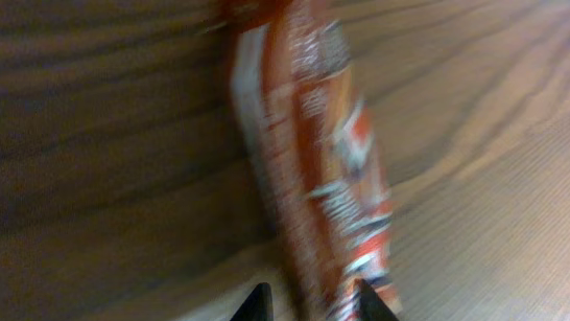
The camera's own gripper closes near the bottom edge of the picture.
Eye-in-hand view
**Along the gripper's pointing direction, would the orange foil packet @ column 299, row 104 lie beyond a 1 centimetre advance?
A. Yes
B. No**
A. Yes

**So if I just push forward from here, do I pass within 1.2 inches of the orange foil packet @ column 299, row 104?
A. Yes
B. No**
B. No

